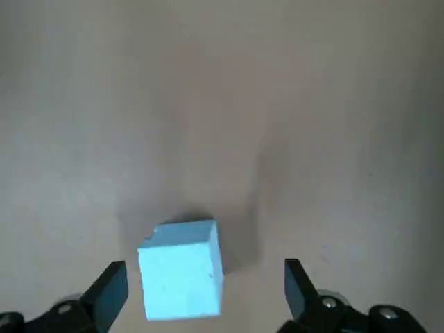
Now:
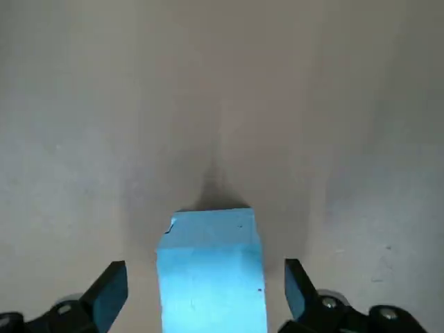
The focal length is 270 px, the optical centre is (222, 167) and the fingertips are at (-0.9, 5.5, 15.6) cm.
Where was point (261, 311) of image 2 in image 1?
[212, 292]
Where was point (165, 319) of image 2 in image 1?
[146, 301]
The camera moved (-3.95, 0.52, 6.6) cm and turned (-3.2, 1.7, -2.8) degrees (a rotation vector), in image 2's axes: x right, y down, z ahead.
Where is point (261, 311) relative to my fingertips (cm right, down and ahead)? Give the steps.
In image 1: (212, 292)
Lens distortion: small
Without the rotation = (212, 292) rotated by (3.2, -1.7, 2.8) degrees = (199, 274)
Disparity in x = 199 - 261 = -62 px
Pixels from centre = 199 - 222 = -23 px
Depth = (focal length · move right - pixels from centre · move ahead) / disparity = (270 · (-3.95) - (-23) · 6.6) / (-62) = (-1066.5 - (-151.8)) / (-62) = -914.7 / (-62) = 14.8 cm
Right of the camera = (x - centre x) · depth / focal length = (261 - 222) · 14.8 / 270 = 2.1 cm
Down from the camera = (y - centre y) · depth / focal length = (311 - 167) · 14.8 / 270 = 7.9 cm
Offset = (right, down, depth) - fingertips = (2.1, 7.9, 14.8) - (-0.9, 5.5, 15.6) = (3.0, 2.4, -0.8) cm
Would the fingertips close on that exact spot? no
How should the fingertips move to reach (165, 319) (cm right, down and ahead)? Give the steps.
In image 1: (146, 301)
Lens distortion: small
Without the rotation = (146, 301) rotated by (3.2, -1.7, 2.8) degrees = (133, 280)
Disparity in y = 280 - 319 = -39 px
Pixels from centre = 280 - 167 = 113 px
Depth = (focal length · move down - pixels from centre · move ahead) / disparity = (270 · 0.52 - 113 · 6.6) / (-39) = (140.4 - 745.8) / (-39) = -605.4 / (-39) = 15.5 cm
Right of the camera = (x - centre x) · depth / focal length = (165 - 222) · 15.5 / 270 = -3.3 cm
Down from the camera = (y - centre y) · depth / focal length = (319 - 167) · 15.5 / 270 = 8.7 cm
Offset = (right, down, depth) - fingertips = (-3.3, 8.7, 15.5) - (-0.9, 5.5, 15.6) = (-2.4, 3.2, -0.1) cm
Would the fingertips close on that exact spot? no
